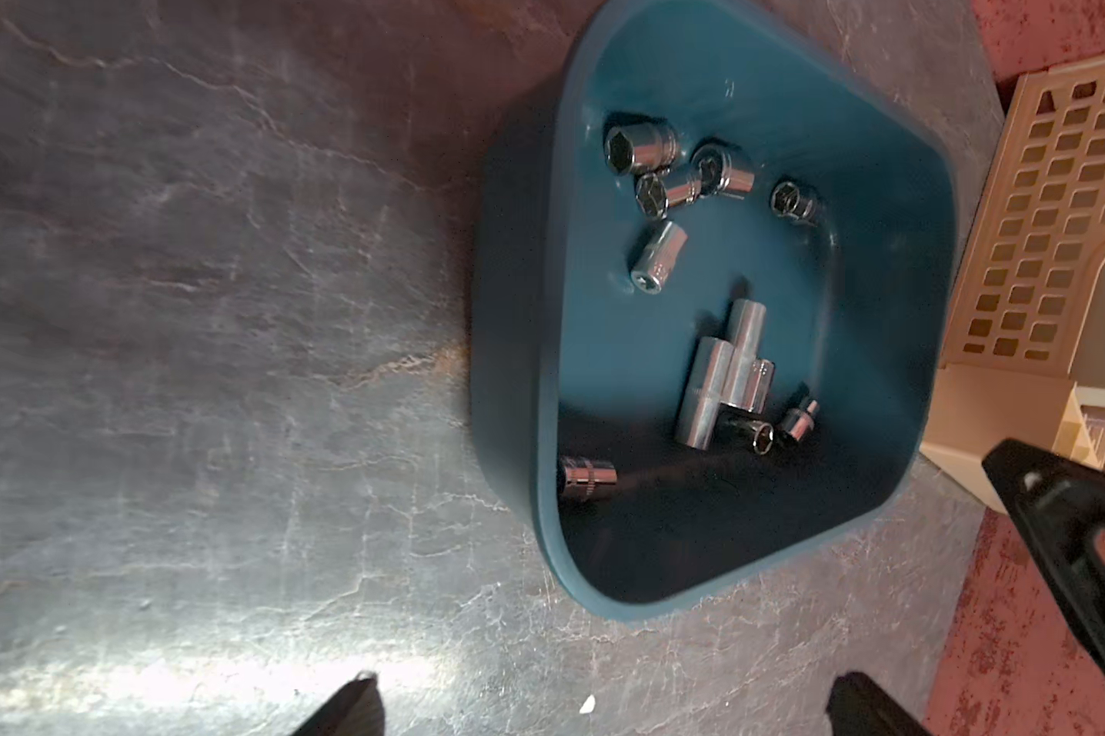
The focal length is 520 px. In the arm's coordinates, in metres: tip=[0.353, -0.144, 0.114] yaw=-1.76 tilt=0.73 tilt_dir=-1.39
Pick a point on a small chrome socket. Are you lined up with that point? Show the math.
Small chrome socket: pixel (644, 147)
Going straight down, the gripper lands at: (404, 515)
Gap right in the picture: about 0.088 m
Gap up in the picture: about 0.115 m
Picture right, in the arm's axes = (cos(yaw), sin(yaw)) = (cos(-1.76), sin(-1.76)) = (-0.188, -0.982)
Picture up, in the arm's axes = (-sin(yaw), cos(yaw)) = (0.982, -0.188)
Move = gap right * picture right + gap up * picture up = 0.088 * (-0.188, -0.982) + 0.115 * (0.982, -0.188) = (0.096, -0.108) m
Target = tip + move = (0.353, -0.144) + (0.096, -0.108) = (0.449, -0.252) m
Length of the move = sqrt(0.096^2 + (-0.108)^2) = 0.144 m
Lined up (within 0.02 m)? 0.144 >= 0.02, so no
